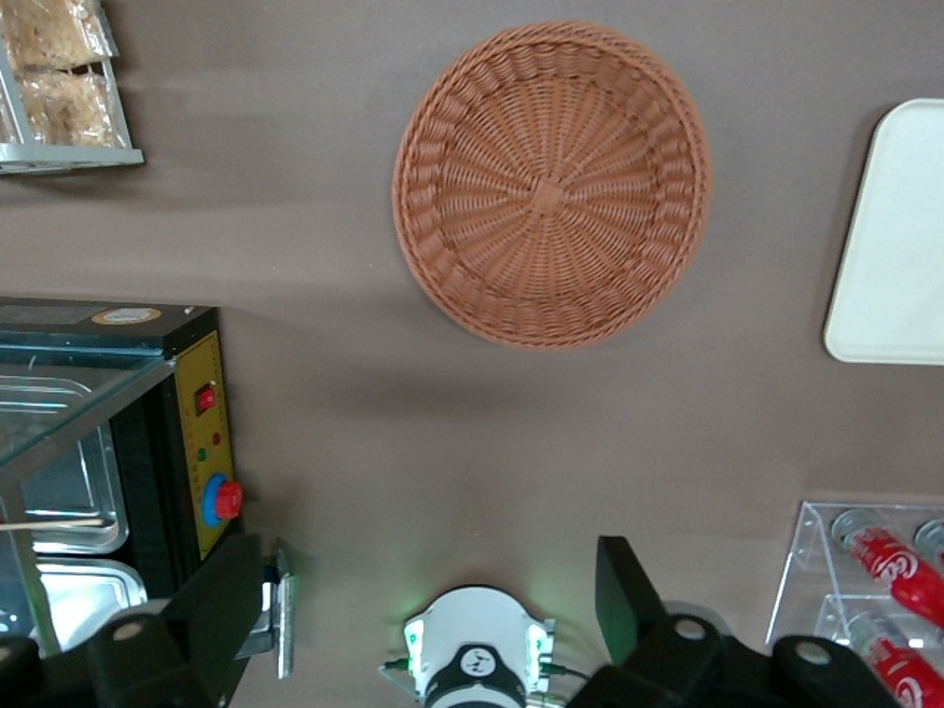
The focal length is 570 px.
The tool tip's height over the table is 47.2 centimeters.
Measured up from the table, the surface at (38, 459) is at 29.4 centimeters.
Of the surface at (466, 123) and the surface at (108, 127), the surface at (108, 127) is higher.
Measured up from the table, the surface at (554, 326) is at 4.1 centimeters.
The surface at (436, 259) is 3.3 centimeters above the table.
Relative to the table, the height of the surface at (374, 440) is 0.0 centimeters.
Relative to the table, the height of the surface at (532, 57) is 4.2 centimeters.
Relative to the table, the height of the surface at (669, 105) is 5.5 centimeters.
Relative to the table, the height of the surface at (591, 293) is 2.1 centimeters.
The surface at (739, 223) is 0.0 centimeters above the table.
